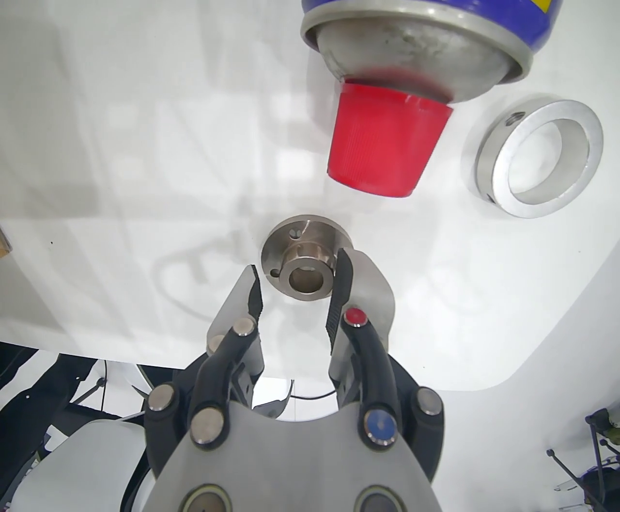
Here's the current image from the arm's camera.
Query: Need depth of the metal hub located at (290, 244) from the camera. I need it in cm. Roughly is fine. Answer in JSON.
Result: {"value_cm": 13}
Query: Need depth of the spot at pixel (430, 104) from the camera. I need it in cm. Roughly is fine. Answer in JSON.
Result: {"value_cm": 6}
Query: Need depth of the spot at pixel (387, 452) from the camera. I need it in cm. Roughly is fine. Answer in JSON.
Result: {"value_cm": 5}
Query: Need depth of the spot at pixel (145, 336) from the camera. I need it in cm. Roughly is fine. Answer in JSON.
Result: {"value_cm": 21}
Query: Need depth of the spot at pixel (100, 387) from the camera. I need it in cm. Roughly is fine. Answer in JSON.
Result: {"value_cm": 113}
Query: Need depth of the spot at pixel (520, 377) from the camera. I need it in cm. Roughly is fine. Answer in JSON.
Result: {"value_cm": 122}
